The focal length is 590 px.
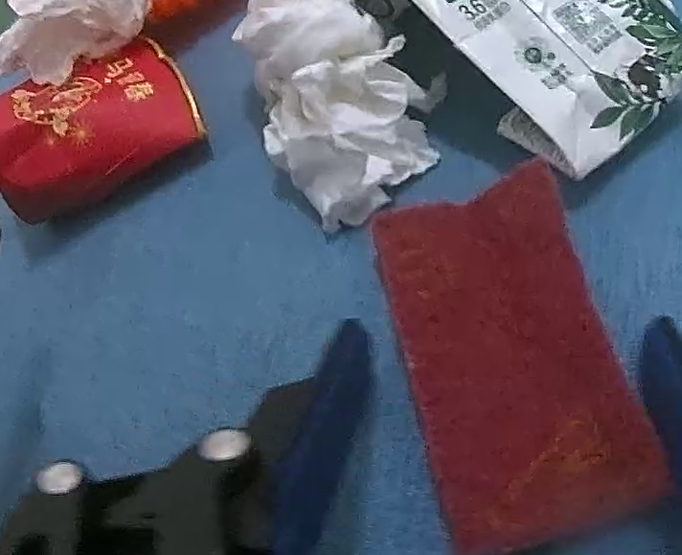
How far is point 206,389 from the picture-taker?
0.15 meters

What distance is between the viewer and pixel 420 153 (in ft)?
0.52

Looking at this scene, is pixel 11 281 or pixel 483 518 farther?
pixel 11 281

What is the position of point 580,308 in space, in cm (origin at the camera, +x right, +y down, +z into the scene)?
(4.7, 0.7, 11.0)

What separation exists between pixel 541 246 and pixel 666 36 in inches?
2.88

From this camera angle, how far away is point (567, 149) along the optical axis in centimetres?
13.2

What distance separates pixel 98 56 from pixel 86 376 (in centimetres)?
12.0

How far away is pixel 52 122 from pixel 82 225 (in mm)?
39

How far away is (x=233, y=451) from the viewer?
8.4 centimetres

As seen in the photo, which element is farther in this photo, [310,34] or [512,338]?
[310,34]

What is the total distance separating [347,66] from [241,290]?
2.60 inches

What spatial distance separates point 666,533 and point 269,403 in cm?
7.7

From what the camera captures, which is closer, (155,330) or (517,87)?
(517,87)

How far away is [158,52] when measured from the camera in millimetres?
206

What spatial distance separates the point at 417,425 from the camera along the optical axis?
12.4cm

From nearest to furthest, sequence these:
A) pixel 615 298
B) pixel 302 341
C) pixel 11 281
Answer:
pixel 615 298
pixel 302 341
pixel 11 281

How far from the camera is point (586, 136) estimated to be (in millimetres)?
133

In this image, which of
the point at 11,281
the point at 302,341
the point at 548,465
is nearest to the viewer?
the point at 548,465

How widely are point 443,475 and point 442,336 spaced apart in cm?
2.9

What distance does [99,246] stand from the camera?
192mm

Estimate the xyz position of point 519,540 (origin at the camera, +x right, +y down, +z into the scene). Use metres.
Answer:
(0.029, 0.049, 0.096)

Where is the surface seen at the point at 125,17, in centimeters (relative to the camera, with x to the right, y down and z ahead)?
(-8.8, -9.2, 20.0)

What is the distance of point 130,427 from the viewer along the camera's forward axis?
149mm
